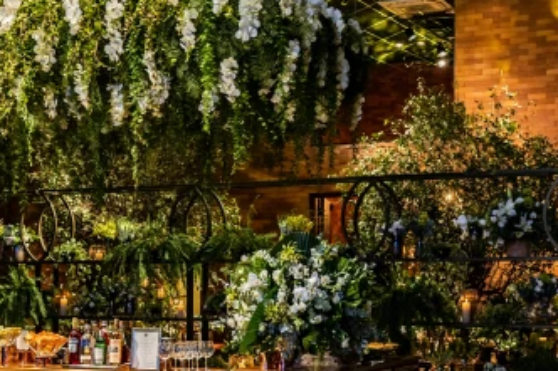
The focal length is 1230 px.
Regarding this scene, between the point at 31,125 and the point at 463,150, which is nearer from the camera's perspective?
the point at 31,125

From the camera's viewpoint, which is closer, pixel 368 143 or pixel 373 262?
pixel 373 262

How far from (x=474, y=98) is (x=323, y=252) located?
26.9ft

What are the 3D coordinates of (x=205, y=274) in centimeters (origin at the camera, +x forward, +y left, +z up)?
(846, 50, -61)

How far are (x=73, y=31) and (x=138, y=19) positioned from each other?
17.7 inches

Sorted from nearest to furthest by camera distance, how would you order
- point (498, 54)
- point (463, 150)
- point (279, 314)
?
point (279, 314) < point (463, 150) < point (498, 54)

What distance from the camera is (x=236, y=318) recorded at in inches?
292

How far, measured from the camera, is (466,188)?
11.6m

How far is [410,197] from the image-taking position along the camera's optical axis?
1166 centimetres

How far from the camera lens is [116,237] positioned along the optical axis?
9.65m

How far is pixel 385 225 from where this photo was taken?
8.74 meters

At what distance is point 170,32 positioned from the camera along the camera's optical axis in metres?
7.51

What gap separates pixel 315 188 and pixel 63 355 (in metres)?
10.9

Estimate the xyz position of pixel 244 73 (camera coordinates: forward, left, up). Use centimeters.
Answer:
(751, 21, 67)

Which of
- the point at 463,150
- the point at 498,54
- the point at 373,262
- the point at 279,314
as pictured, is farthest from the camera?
the point at 498,54

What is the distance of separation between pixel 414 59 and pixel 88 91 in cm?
1297

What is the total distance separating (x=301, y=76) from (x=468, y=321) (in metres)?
2.50

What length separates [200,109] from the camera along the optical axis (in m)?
7.46

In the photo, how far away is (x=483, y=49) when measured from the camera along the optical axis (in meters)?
15.1

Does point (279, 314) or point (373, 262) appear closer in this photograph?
point (279, 314)

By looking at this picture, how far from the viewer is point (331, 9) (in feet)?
25.1

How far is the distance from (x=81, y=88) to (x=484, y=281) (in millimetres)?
4642

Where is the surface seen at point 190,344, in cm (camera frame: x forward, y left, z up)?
(732, 53, -95)
